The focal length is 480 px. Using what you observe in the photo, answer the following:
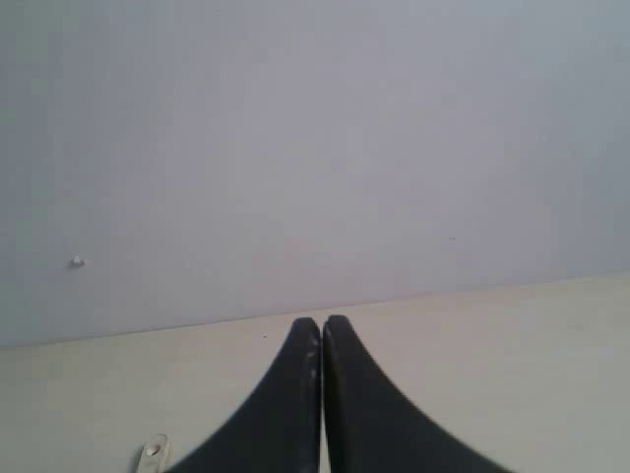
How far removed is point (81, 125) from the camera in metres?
0.650

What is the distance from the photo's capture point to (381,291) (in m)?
0.681

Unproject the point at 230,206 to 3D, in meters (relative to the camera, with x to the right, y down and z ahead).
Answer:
(-0.113, -0.016, 0.666)

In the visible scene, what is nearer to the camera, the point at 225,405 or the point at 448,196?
the point at 225,405

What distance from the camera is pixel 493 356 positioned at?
1.724 ft

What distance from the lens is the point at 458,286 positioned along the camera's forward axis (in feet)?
2.187

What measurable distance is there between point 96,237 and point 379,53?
466mm

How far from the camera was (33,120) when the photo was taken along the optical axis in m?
0.654

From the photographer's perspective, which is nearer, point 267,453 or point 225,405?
point 267,453

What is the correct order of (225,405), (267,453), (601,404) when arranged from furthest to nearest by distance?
(225,405) → (601,404) → (267,453)

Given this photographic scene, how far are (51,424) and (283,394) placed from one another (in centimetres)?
58.4

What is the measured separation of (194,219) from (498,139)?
41.3cm

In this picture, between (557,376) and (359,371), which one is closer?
(359,371)

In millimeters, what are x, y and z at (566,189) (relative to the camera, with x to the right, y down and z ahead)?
(315, -35, 610)

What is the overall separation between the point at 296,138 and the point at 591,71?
35.2 cm

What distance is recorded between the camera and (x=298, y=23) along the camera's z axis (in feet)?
1.893

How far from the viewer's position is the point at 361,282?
2.230 ft

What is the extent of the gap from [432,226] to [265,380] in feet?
1.905

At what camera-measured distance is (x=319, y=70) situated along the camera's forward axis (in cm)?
59.2

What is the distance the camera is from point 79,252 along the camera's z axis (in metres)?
0.714

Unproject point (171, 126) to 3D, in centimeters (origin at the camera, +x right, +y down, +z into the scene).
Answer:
(-18.5, -11.9, 63.6)

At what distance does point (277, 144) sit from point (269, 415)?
56.9 centimetres

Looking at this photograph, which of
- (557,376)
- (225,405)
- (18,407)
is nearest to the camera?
(557,376)
